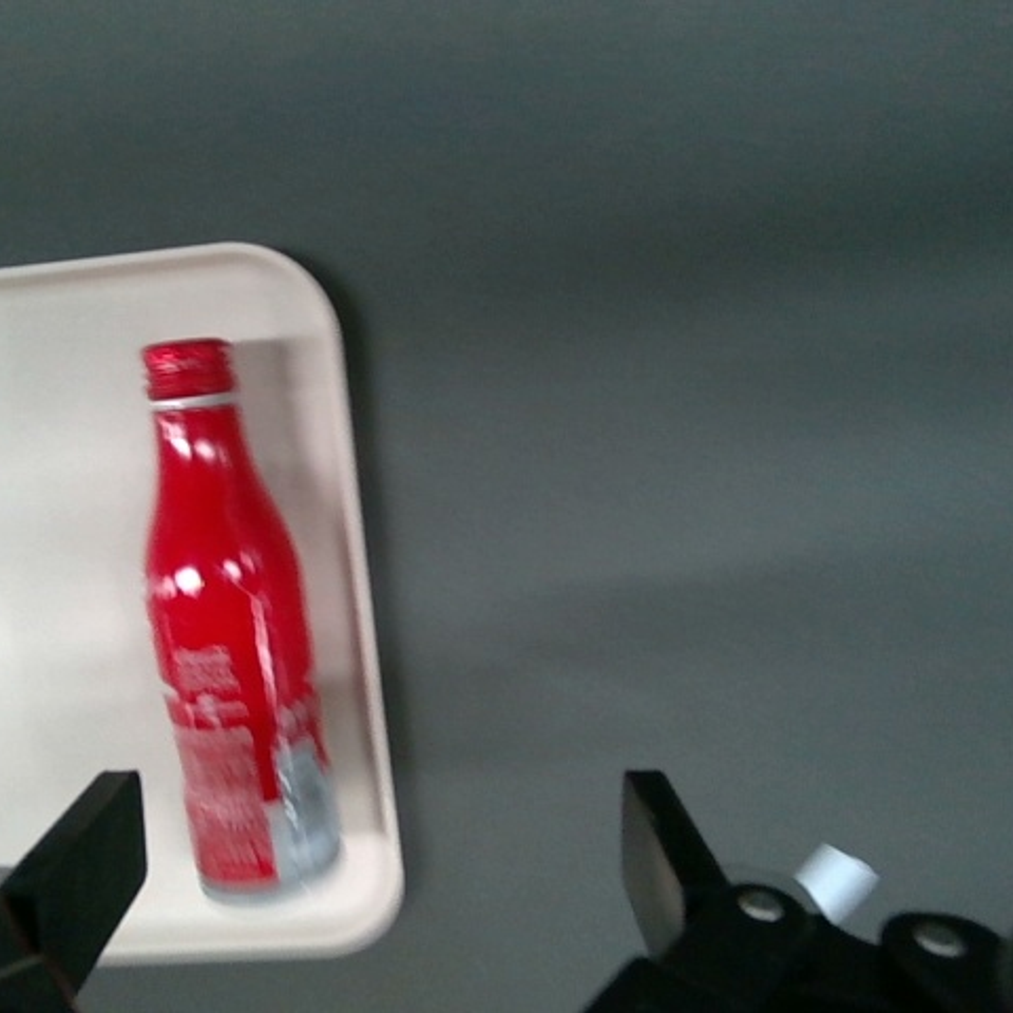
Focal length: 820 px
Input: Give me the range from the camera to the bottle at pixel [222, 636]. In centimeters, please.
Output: Approx. 25.8 cm.
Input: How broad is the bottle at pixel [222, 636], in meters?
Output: Approx. 0.049 m.
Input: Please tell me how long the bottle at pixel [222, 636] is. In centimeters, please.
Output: Approx. 18.3 cm.
